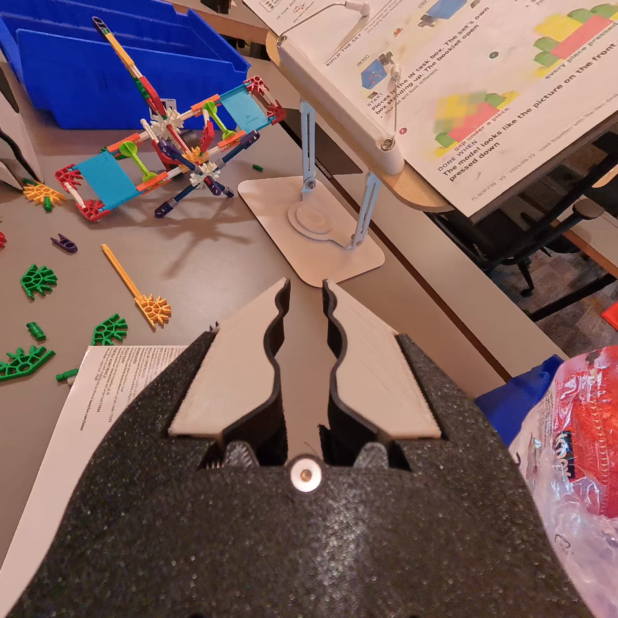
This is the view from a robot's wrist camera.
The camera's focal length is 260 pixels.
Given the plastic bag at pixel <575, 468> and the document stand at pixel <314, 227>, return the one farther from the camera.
The document stand

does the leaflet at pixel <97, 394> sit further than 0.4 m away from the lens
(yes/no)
No

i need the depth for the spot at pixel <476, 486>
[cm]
5.3 cm

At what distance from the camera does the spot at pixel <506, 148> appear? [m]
0.197 m

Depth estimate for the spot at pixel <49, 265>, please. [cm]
25.2 cm

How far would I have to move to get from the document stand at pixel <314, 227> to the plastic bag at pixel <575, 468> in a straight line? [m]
0.393 m

